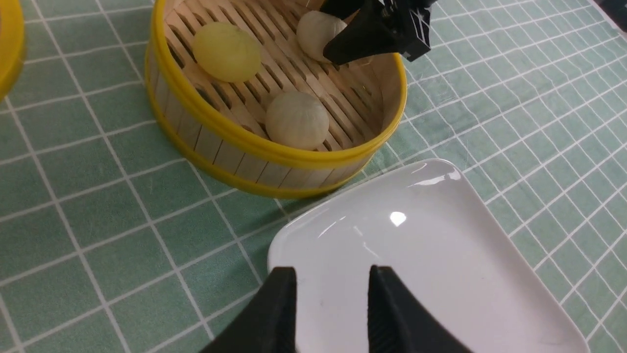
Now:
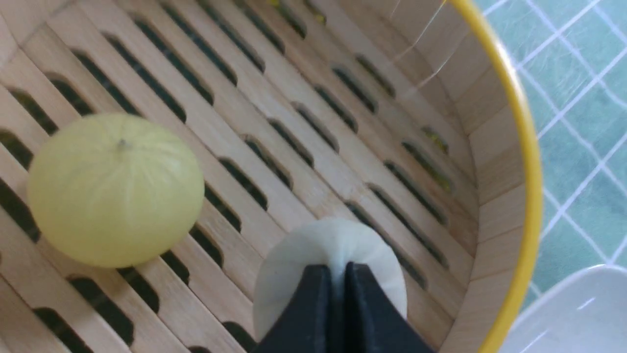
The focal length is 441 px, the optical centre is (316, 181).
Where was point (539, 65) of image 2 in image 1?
[430, 86]
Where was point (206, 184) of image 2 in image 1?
[257, 70]
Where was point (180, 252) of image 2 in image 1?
[242, 90]
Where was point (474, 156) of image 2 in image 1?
[383, 96]
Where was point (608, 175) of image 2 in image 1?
[457, 146]
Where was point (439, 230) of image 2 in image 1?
[360, 124]
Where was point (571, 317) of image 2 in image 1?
[420, 189]
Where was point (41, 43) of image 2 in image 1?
out of view
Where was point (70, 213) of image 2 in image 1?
[214, 45]
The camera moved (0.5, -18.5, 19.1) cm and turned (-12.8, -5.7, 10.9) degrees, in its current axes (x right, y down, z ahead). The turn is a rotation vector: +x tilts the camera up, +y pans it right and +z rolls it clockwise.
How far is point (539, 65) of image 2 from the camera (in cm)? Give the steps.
Same point in image 1: (430, 86)
Lens distortion: small
Corrected for the turn = (430, 86) rotated by (12.8, 5.7, -10.9) degrees = (457, -56)
Parallax in y = -56 - 65 = -121 px
Pixels from centre = -56 - 181 = -237 px
Depth = (focal length * move down - pixels from centre * move ahead) / parallax = (441 * (-18.5) - (-237) * 19.1) / (-121) = (-8158.5 - (-4526.7)) / (-121) = -3631.8 / (-121) = 30.0 cm
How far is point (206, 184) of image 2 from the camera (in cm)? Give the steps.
Same point in image 1: (257, 70)
Lens distortion: small
Corrected for the turn = (257, 70) rotated by (12.8, 5.7, -10.9) degrees = (267, -30)
Parallax in y = -30 - 184 = -214 px
Pixels from centre = -30 - 181 = -211 px
Depth = (focal length * move down - pixels from centre * move ahead) / parallax = (441 * (-18.5) - (-211) * 19.1) / (-214) = (-8158.5 - (-4030.1)) / (-214) = -4128.4 / (-214) = 19.3 cm
